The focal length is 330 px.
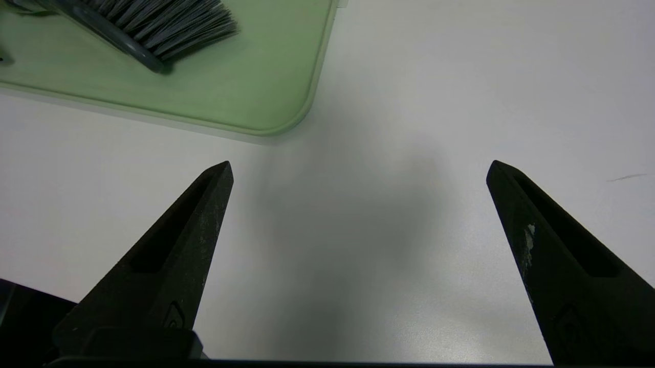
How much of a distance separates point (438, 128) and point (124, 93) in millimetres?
235

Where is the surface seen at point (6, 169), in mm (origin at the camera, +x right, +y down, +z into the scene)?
(-259, -13, 263)

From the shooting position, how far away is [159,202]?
23.8 centimetres

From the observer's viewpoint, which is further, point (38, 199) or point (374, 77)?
point (38, 199)

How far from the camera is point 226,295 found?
0.22 meters

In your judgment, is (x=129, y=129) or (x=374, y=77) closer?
(x=374, y=77)

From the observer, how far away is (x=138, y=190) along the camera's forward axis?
0.792 feet

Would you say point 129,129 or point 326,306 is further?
point 129,129

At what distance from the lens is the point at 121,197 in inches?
9.57

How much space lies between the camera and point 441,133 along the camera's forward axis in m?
0.21

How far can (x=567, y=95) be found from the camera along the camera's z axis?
0.21 metres

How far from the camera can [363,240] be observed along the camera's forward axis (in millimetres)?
211

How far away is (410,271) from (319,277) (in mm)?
57

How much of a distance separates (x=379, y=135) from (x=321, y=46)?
0.08 m

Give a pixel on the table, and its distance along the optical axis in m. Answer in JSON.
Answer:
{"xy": [460, 76], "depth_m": 0.219}

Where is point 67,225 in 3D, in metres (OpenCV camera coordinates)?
(-0.197, 0.030, 0.247)

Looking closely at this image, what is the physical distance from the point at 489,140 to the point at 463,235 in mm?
63

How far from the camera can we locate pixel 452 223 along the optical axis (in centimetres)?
20.4
